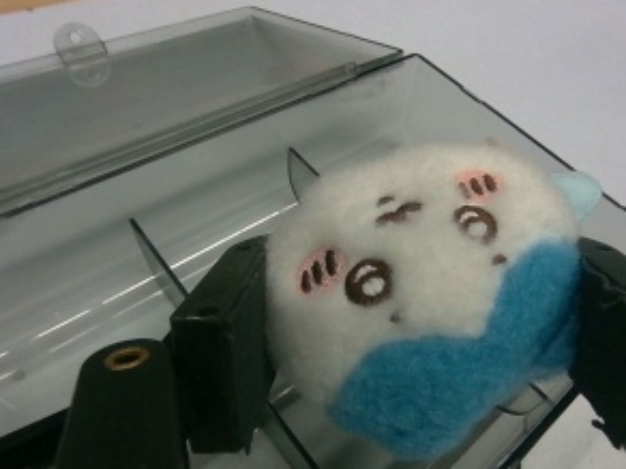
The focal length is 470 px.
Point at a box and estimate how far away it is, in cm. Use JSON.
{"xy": [288, 88], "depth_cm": 15.9}
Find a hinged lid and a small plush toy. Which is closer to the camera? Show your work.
Hinged lid: pixel (37, 127), depth ≈ 19.0 cm
Small plush toy: pixel (425, 268), depth ≈ 6.7 cm
Comparison: 6.7 < 19.0
Answer: small plush toy
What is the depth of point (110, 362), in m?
0.07
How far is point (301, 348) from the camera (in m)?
0.08
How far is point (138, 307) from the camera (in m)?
0.15
